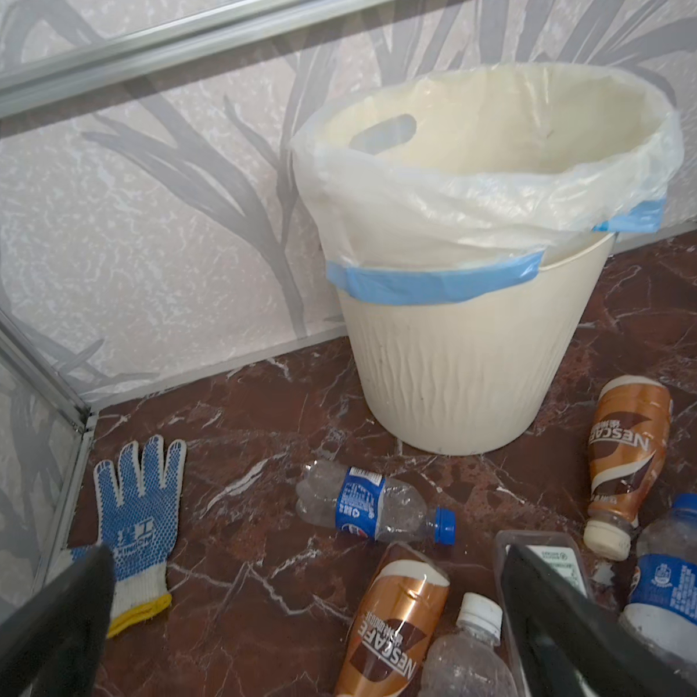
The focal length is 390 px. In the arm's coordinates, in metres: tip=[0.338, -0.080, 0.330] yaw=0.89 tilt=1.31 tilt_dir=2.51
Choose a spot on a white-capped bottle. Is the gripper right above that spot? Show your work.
White-capped bottle: at (466, 669)
Spot straight below the gripper: below the image
Offset right in the image ≈ 0.065 m
Offset up in the image ≈ 0.027 m
Image right, in the arm's axes = (cos(yaw), sin(yaw)) = (cos(0.89), sin(0.89)) = (0.629, 0.777)
Image up, in the arm's axes = (-sin(yaw), cos(yaw)) = (-0.777, 0.629)
Move = offset right × image right + offset up × image up = 0.065 × (0.629, 0.777) + 0.027 × (-0.777, 0.629) = (0.020, 0.067) m
Goal = tip + move = (0.338, -0.080) + (0.020, 0.067) = (0.358, -0.013) m
Length of the move = √(0.020² + 0.067²) = 0.070 m
Lined up (within 0.02 m)? 0.070 ≥ 0.02, so no
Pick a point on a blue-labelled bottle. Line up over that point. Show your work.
Blue-labelled bottle: at (349, 499)
Spot straight below the gripper: below the image
Offset right in the image ≈ -0.007 m
Offset up in the image ≈ 0.156 m
Image right, in the arm's axes = (cos(yaw), sin(yaw)) = (cos(0.89), sin(0.89)) = (0.629, 0.777)
Image up, in the arm's axes = (-sin(yaw), cos(yaw)) = (-0.777, 0.629)
Move = offset right × image right + offset up × image up = -0.007 × (0.629, 0.777) + 0.156 × (-0.777, 0.629) = (-0.126, 0.093) m
Goal = tip + move = (0.338, -0.080) + (-0.126, 0.093) = (0.212, 0.013) m
Length of the move = √((-0.126)² + 0.093²) = 0.157 m
Lined up before moving (within 0.02 m)? 0.157 ≥ 0.02, so no
